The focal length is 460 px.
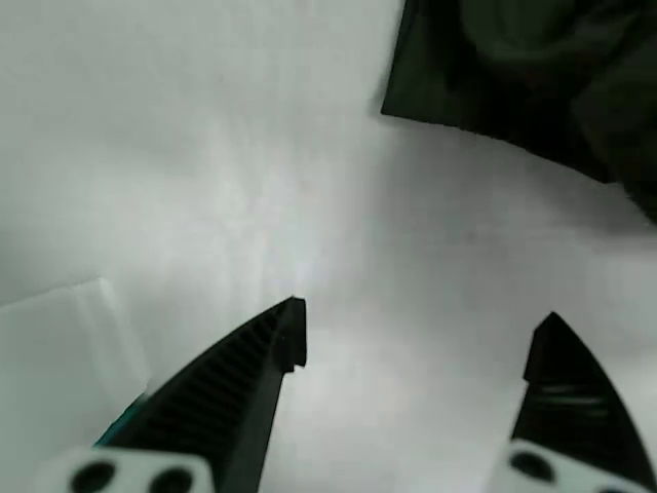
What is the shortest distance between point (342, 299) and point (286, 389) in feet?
0.177

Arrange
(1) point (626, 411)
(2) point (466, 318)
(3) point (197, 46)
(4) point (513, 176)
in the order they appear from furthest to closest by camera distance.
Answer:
(2) point (466, 318) → (4) point (513, 176) → (3) point (197, 46) → (1) point (626, 411)

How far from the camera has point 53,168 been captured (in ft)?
0.542

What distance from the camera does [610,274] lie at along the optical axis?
187 mm

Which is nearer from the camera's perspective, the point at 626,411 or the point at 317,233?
the point at 626,411

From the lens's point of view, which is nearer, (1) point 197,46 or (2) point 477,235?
(1) point 197,46

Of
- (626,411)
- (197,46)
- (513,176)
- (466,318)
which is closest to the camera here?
(626,411)

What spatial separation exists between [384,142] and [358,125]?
1.1 cm

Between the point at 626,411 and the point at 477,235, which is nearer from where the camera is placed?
the point at 626,411

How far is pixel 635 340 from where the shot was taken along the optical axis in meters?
0.202

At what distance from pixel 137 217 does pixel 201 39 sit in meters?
0.068

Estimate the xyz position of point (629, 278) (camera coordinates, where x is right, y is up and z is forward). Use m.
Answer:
(0.122, -0.013, 0.189)

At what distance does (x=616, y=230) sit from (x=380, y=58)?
0.369 ft

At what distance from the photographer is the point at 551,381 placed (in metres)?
0.095

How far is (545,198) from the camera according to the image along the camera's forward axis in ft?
0.568

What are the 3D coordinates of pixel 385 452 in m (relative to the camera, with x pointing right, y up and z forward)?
(0.028, -0.101, 0.230)

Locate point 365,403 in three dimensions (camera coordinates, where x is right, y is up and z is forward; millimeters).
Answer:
(17, -72, 216)

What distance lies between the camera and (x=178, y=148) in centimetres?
16.3

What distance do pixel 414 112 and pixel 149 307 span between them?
0.129 meters

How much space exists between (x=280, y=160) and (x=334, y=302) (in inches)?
2.48

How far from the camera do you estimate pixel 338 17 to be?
0.146 m

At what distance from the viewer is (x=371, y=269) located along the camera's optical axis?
0.185m

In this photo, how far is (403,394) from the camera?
0.214 m
